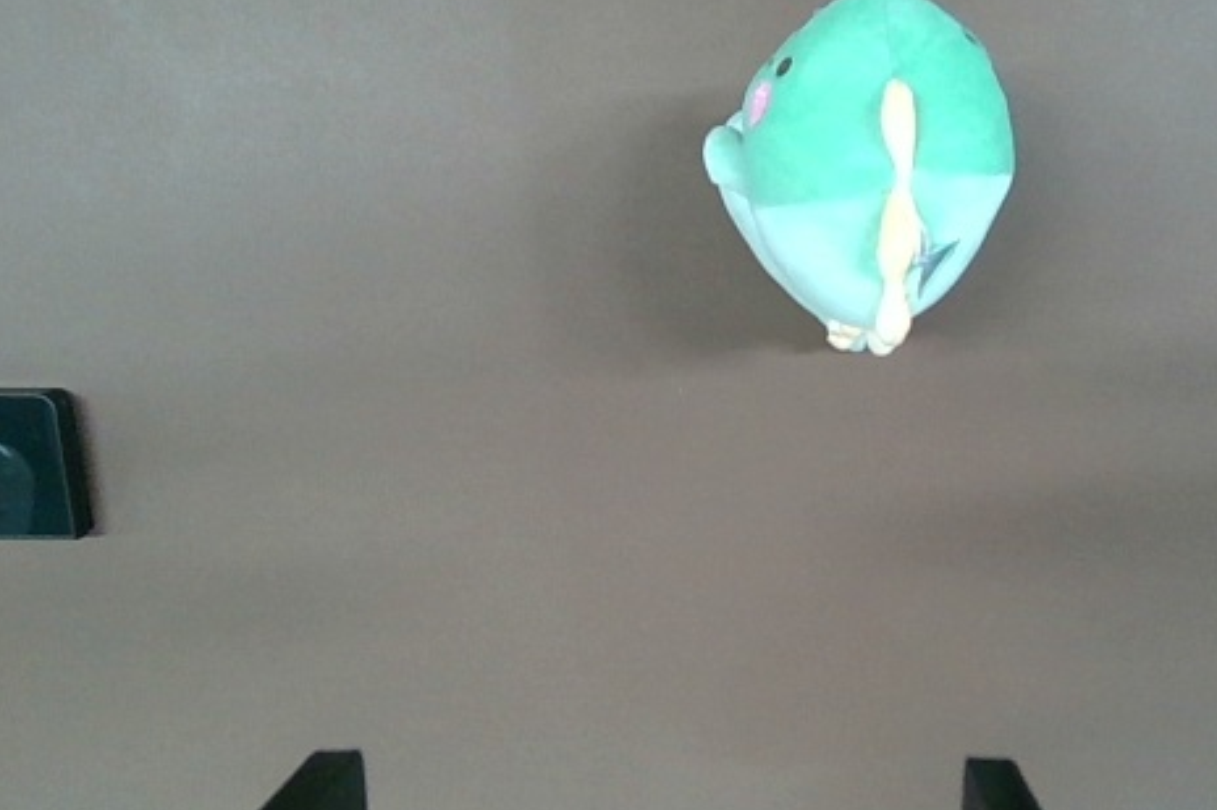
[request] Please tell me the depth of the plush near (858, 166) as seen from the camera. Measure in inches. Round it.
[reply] The depth of the plush near (858, 166) is 14 inches.
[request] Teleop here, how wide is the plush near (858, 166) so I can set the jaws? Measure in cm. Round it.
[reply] The true width of the plush near (858, 166) is 12 centimetres.
